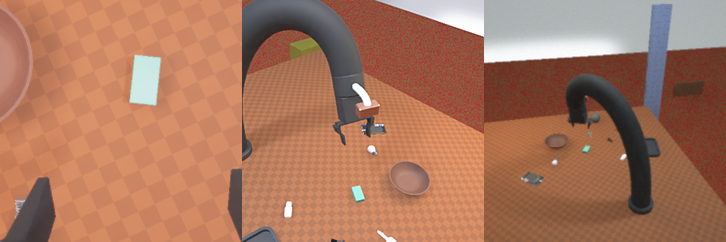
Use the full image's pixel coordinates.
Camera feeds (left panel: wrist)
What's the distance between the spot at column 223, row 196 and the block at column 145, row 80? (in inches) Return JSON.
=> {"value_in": 4.9}
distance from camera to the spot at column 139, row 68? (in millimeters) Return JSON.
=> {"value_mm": 254}
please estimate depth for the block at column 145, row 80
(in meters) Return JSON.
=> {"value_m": 0.255}
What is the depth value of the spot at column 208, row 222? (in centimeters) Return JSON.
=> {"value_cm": 27.3}
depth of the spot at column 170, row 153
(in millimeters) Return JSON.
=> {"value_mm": 271}
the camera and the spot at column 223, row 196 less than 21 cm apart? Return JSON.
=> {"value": false}
